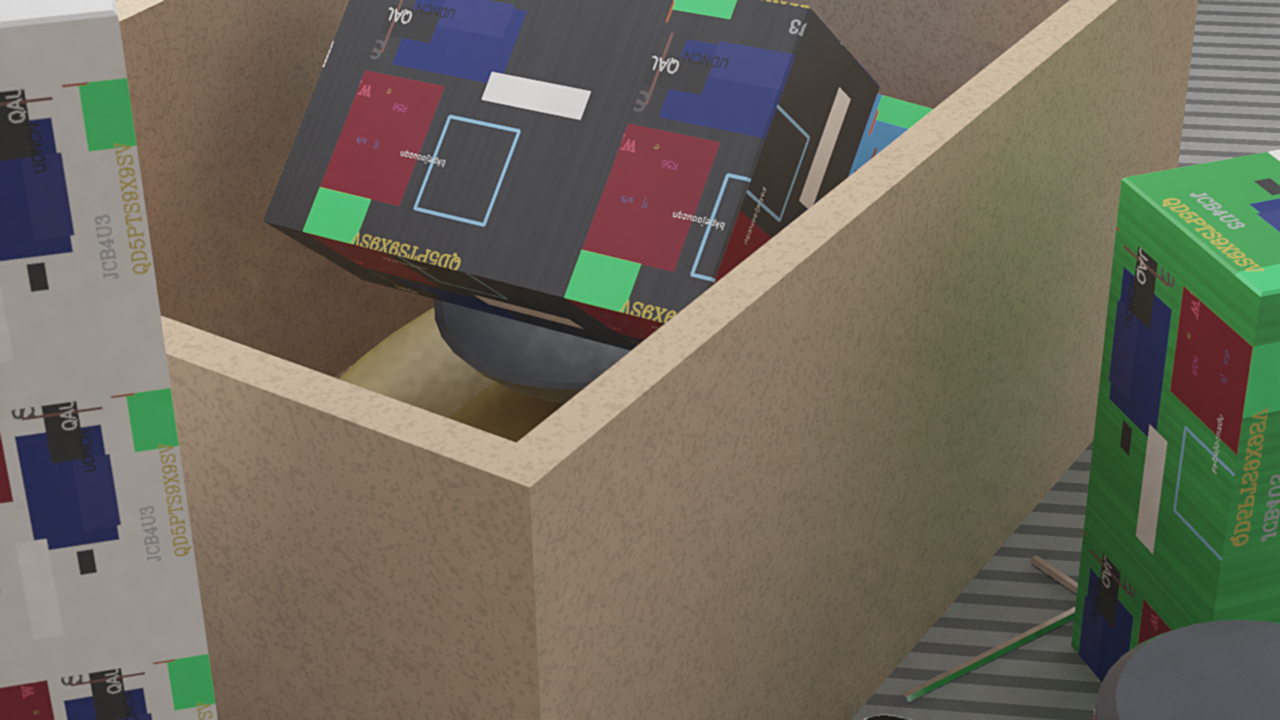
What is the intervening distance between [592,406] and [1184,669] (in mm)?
146

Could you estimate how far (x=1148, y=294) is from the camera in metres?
0.61

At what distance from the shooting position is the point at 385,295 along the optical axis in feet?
2.75

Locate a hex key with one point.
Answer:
[1004, 646]

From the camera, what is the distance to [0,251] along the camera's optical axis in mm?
398

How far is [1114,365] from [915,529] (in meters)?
0.08

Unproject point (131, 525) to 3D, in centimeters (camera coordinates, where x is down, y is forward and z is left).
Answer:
(3.1, 43.3, 9.7)

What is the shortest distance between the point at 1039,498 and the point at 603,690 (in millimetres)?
275

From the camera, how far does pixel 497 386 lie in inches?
29.87

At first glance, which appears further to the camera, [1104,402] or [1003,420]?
[1003,420]

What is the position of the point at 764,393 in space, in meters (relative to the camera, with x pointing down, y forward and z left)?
(0.008, 0.553, -0.030)

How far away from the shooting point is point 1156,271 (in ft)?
1.97

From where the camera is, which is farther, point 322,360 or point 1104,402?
point 322,360

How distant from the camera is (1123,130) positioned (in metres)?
0.73

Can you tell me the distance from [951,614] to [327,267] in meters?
0.26

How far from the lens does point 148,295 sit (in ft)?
1.34

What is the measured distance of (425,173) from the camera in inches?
26.54

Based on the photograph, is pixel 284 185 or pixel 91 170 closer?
pixel 91 170
